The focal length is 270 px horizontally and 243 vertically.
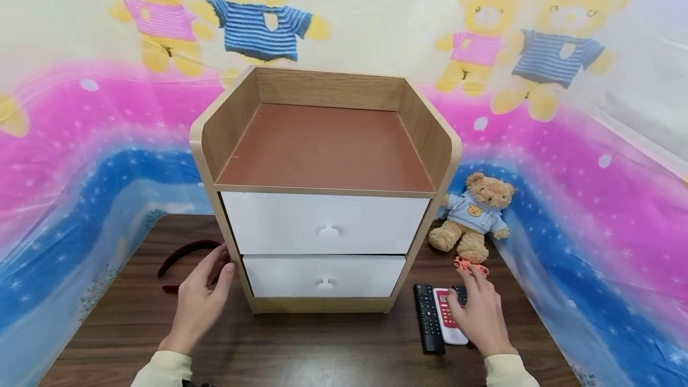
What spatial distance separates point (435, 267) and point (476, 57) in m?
0.58

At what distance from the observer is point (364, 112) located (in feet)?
1.86

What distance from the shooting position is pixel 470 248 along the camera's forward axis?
0.73 m

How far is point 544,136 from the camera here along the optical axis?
2.184 feet

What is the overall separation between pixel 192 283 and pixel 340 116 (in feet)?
1.34

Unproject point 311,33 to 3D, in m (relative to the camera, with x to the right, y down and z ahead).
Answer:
(-0.078, -0.374, 0.559)

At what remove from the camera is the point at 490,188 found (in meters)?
0.76

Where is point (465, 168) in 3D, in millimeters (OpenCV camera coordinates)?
(343, -87, 793)

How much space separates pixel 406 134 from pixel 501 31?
1.144 ft

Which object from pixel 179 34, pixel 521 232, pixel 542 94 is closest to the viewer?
pixel 179 34

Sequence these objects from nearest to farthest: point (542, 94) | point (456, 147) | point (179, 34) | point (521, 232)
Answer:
point (456, 147), point (179, 34), point (542, 94), point (521, 232)

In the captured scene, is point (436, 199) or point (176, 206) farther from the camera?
point (176, 206)

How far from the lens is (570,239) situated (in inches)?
22.19

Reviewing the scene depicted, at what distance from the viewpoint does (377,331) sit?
583 millimetres

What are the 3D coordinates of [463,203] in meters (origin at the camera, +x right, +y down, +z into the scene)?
(0.341, 0.029, 0.803)

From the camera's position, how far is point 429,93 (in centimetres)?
63.8

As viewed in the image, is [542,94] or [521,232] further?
[521,232]

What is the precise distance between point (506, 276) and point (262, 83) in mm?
801

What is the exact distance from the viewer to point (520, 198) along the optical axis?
0.75 metres

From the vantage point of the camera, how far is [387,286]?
53.0cm

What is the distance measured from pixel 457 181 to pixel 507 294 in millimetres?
364

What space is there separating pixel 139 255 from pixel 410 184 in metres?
0.69

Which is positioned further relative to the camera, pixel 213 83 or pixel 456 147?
pixel 213 83
